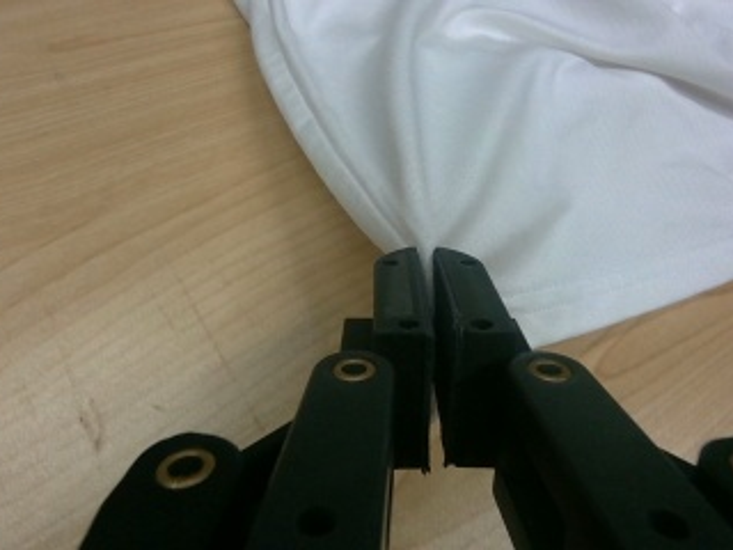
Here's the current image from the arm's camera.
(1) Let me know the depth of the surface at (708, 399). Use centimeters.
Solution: 15.9 centimeters
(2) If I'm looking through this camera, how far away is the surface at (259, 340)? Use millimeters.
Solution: 153 millimeters
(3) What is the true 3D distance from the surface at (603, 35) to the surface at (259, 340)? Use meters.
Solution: 0.200 meters
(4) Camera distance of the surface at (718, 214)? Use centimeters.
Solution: 19.4 centimeters
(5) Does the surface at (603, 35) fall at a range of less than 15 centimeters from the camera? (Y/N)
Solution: N
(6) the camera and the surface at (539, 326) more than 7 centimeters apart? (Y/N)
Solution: Y
